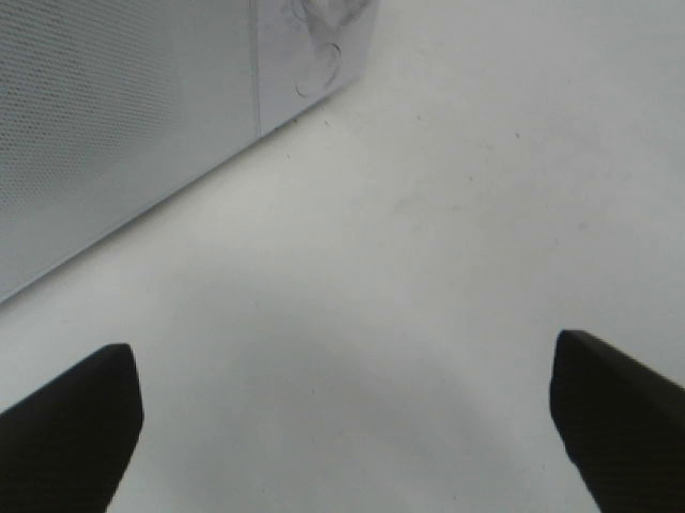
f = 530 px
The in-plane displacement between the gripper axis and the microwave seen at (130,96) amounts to 90 millimetres to the left and 46 millimetres up.
